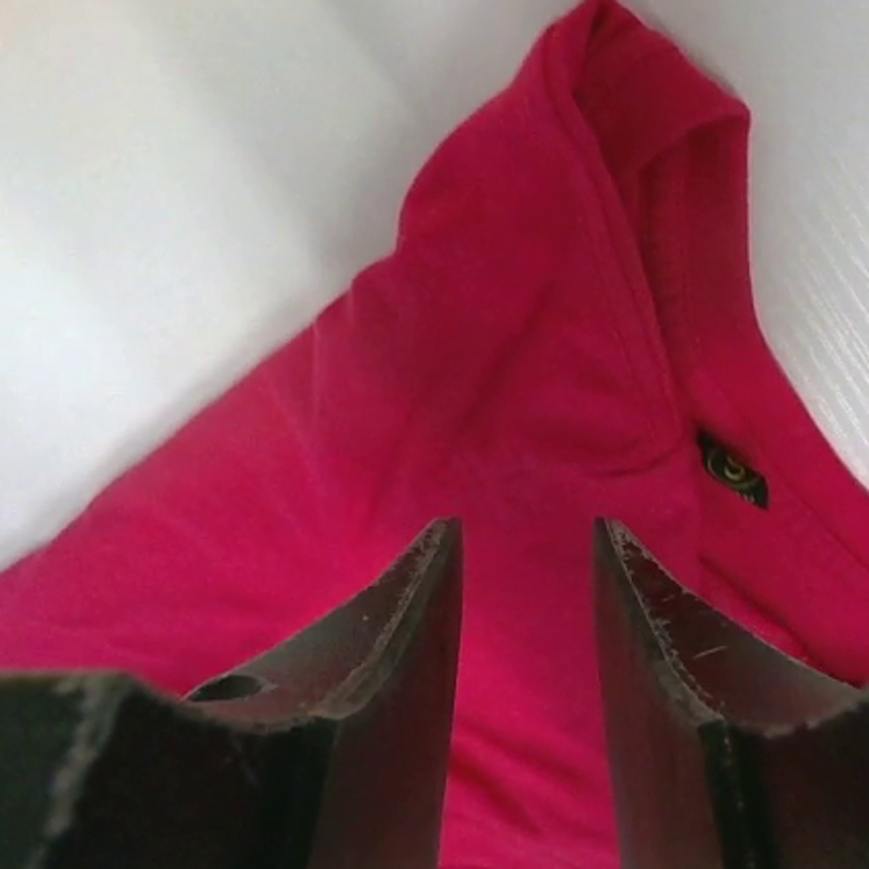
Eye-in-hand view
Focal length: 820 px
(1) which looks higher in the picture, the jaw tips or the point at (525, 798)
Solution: the jaw tips
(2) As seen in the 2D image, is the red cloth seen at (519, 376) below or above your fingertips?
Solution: above
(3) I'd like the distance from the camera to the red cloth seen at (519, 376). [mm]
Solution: 207
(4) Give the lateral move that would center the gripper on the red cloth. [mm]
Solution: left: 3
